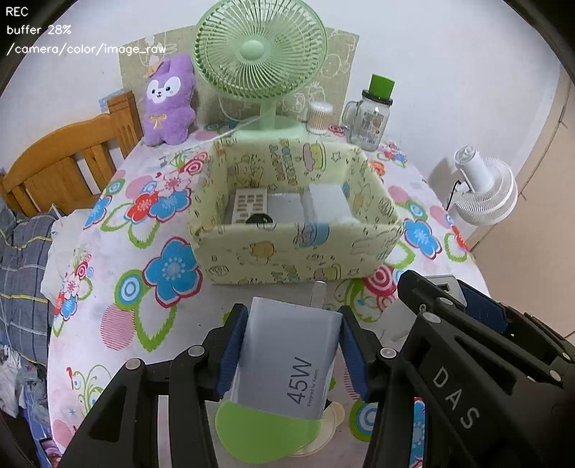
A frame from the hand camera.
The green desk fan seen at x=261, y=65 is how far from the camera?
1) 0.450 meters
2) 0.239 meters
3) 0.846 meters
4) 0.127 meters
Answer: 2)
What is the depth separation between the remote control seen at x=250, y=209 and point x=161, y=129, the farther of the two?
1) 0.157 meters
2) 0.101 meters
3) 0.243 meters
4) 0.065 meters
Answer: 2)
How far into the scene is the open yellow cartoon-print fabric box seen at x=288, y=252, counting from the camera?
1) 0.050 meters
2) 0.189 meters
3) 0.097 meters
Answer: 2)
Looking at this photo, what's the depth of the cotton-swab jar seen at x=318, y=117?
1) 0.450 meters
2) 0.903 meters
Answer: 1)
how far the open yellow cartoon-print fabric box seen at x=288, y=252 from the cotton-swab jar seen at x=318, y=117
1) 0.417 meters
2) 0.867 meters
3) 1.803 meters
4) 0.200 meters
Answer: 1)
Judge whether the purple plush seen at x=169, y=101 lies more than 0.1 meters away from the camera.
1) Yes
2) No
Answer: 1)
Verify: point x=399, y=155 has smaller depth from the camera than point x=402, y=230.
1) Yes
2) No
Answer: 2)
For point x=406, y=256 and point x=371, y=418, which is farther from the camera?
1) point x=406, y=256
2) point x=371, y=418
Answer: 1)
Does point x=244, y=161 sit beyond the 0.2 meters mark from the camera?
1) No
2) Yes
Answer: 2)
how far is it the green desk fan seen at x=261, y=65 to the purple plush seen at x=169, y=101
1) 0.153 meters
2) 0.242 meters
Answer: 2)
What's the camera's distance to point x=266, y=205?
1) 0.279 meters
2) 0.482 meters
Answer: 1)
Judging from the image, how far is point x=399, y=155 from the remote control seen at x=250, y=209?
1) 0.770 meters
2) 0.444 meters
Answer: 2)
